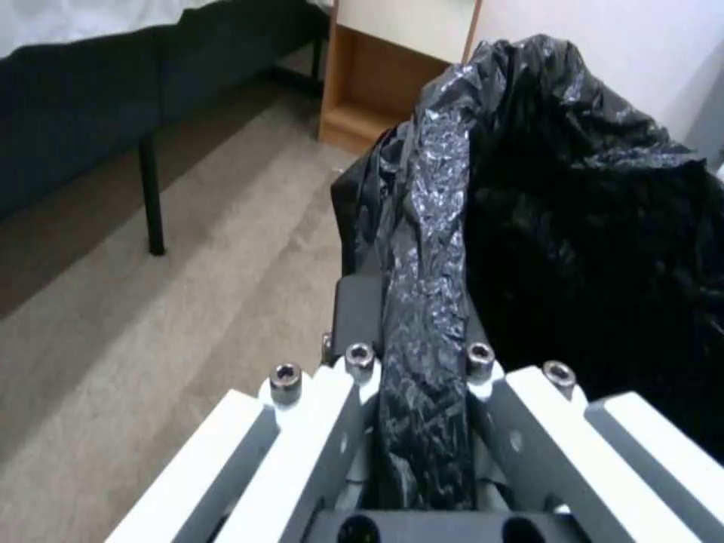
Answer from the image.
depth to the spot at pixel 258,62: 34.2 inches
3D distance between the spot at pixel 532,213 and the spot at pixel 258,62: 32.7 inches
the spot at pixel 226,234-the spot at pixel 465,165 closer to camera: the spot at pixel 465,165
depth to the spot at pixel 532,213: 7.6 inches
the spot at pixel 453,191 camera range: 4.8 inches
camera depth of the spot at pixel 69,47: 15.9 inches
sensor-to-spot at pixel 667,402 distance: 7.8 inches
